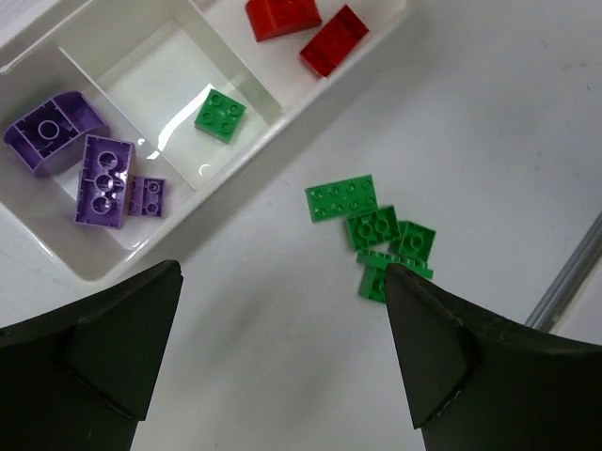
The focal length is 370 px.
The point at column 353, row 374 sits 35 cm from the camera.
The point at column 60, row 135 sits 26 cm from the camera.
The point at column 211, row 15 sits 31 cm from the camera.
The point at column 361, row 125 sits 35 cm from the camera.
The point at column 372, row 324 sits 36 cm from the camera.
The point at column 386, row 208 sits 34 cm from the camera.
